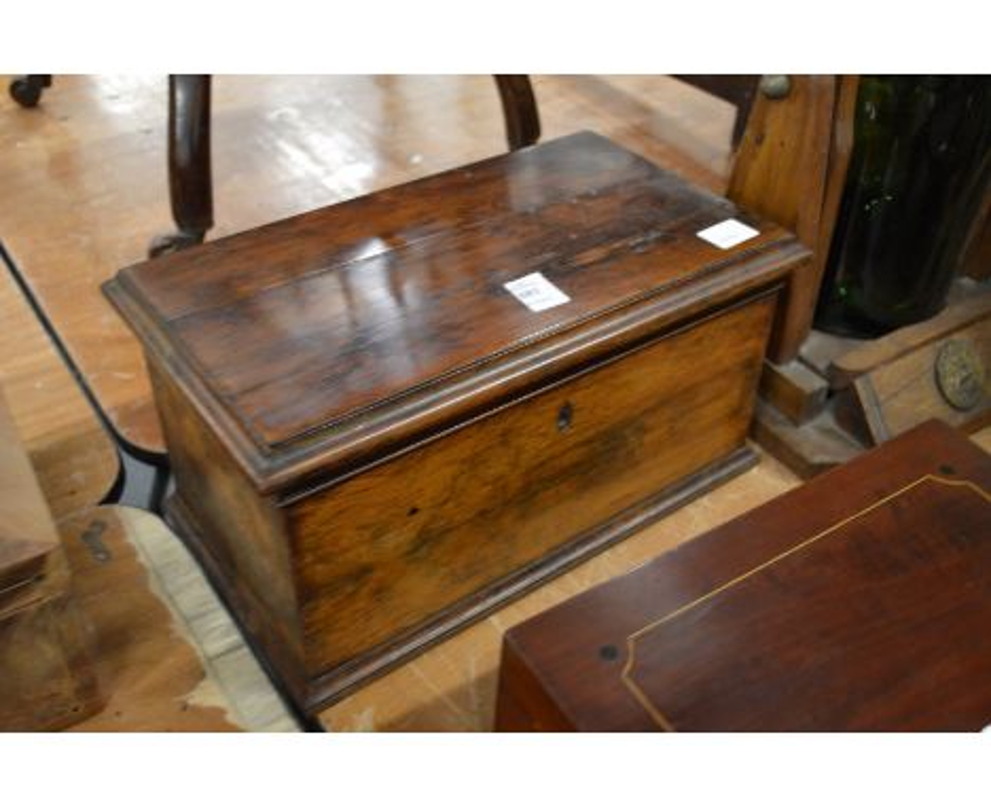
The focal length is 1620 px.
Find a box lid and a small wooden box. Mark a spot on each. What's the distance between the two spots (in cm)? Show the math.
Box lid: pixel (430, 299), depth ~ 74.4 cm
Small wooden box: pixel (449, 394), depth ~ 69.6 cm
Offset across the image ~ 4.5 cm
Depth offset = 74.4 - 69.6 = 4.8 cm
Straight-line distance = sqrt(offset across the image**2 + depth offset**2) = sqrt(4.5**2 + 4.8**2) = 6.6 cm
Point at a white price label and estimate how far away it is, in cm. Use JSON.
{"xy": [536, 293], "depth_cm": 75.1}
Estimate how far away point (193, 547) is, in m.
0.829
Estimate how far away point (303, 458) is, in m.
0.662
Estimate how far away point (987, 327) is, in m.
0.913
